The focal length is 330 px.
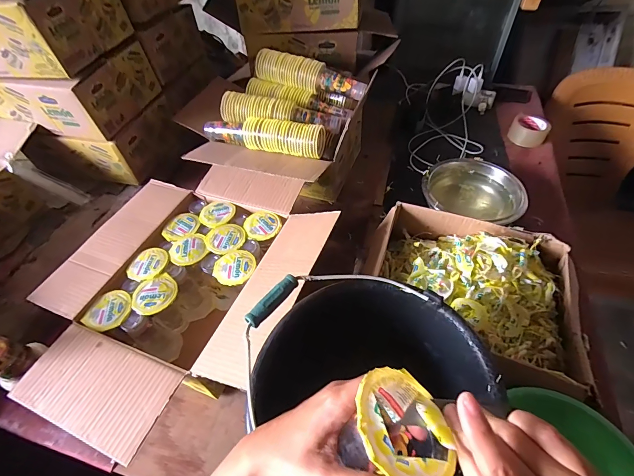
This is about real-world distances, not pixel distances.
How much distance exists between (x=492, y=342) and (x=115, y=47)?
1.023 m

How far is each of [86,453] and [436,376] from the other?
57.0 cm

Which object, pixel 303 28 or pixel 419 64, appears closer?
pixel 303 28

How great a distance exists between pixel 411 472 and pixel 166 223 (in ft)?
2.081

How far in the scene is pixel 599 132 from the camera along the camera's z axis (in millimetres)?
1284

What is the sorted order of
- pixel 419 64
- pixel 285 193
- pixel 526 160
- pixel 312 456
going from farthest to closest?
pixel 419 64
pixel 526 160
pixel 285 193
pixel 312 456

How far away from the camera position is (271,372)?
390 mm

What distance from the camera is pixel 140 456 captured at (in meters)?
0.520

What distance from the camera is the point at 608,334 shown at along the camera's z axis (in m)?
1.285

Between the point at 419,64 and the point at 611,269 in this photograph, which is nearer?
the point at 611,269

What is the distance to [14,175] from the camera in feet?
2.572

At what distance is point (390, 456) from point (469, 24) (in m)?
1.804

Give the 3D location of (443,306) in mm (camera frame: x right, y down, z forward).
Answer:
(160, 86, 417)

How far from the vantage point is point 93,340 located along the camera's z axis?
515mm

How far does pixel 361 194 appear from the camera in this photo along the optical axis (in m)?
0.881

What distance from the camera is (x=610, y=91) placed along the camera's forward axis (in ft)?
3.986

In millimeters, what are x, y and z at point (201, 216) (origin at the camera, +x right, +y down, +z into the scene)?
(-240, -44, 686)

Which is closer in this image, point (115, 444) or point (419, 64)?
point (115, 444)

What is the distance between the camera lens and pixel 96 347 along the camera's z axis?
50.8cm

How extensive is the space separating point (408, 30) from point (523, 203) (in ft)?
4.038

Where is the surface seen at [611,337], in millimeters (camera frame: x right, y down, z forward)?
(1139, 383, 1278)

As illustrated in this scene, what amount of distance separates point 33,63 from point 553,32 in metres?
1.836

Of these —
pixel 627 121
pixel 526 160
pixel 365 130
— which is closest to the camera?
pixel 526 160
